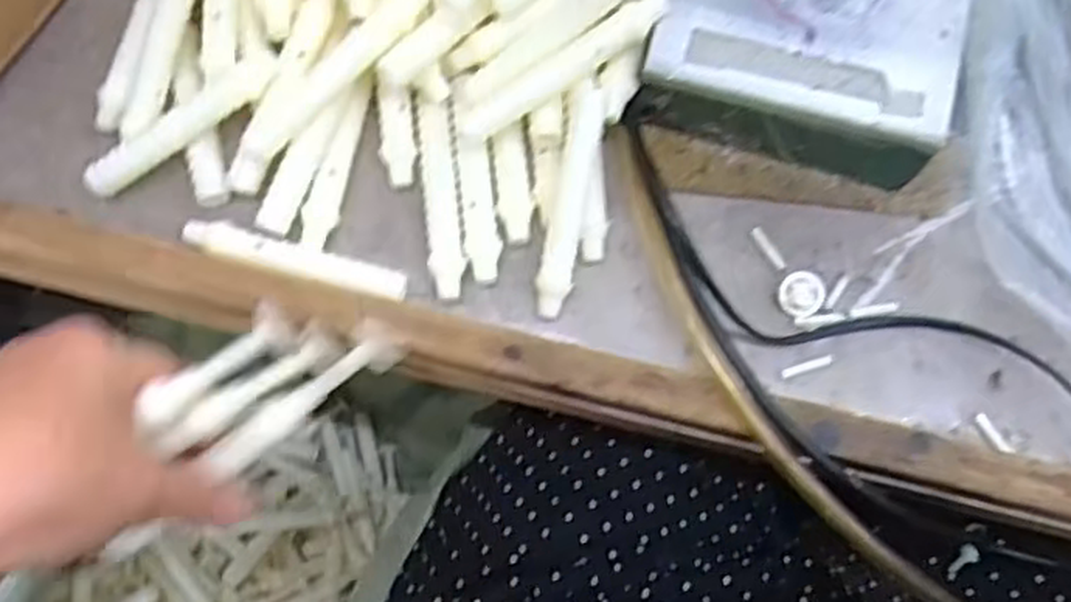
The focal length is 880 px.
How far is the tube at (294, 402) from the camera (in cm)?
31.4
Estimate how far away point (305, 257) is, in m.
0.358
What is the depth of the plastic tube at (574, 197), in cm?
36.2
